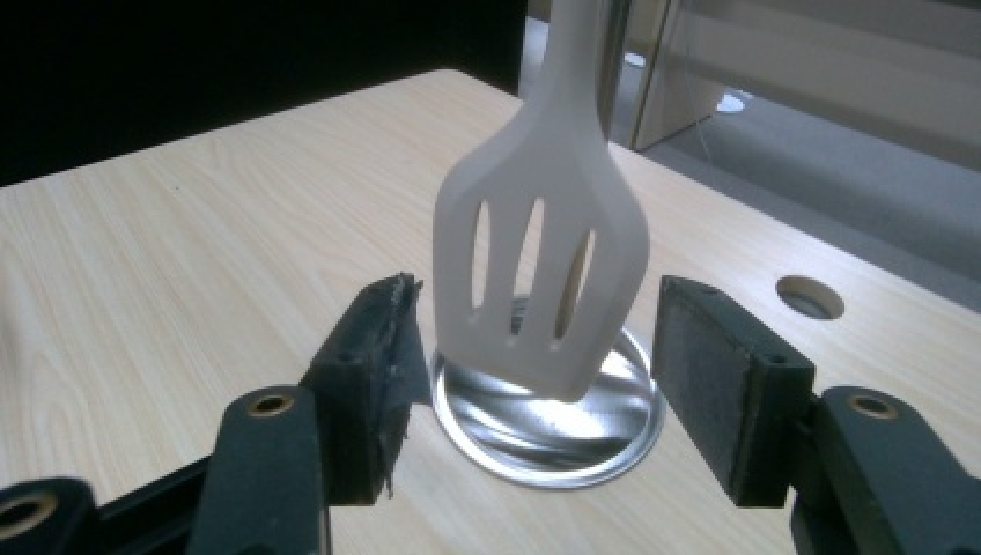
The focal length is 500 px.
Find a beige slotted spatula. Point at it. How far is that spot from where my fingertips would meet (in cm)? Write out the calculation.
Where the fingertips would meet: pixel (529, 306), depth ~ 11.2 cm
Beige slotted spatula: pixel (542, 163), depth ~ 14.7 cm
Ahead = object depth - fingertip depth = 14.7 - 11.2 = 3.5 cm
Right of the fingertips ~ 0.7 cm
Down from the fingertips ~ -4.0 cm
Straight-line distance = sqrt(ahead**2 + right**2 + down**2) = sqrt(3.5**2 + 0.7**2 + (-4.0)**2) = 5.4 cm
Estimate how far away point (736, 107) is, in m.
2.446
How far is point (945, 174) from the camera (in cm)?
207.7
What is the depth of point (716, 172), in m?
2.001
